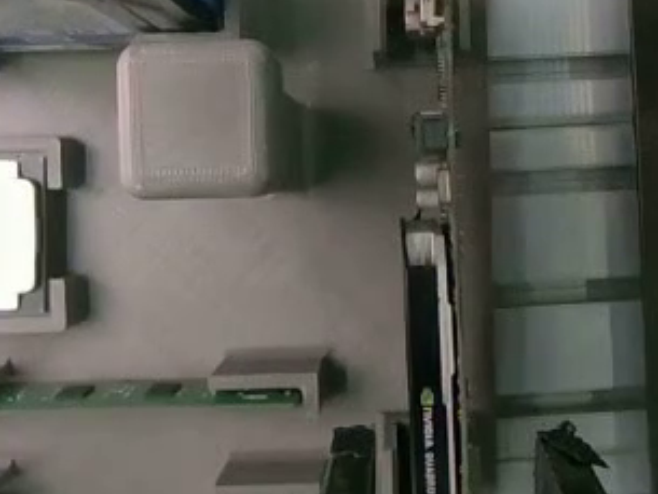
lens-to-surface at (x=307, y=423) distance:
30.3 cm
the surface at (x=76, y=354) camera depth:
31.0 cm
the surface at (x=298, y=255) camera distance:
30.1 cm
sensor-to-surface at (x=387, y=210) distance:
29.7 cm
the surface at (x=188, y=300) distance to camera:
30.5 cm
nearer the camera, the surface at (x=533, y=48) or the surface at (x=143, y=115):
the surface at (x=143, y=115)
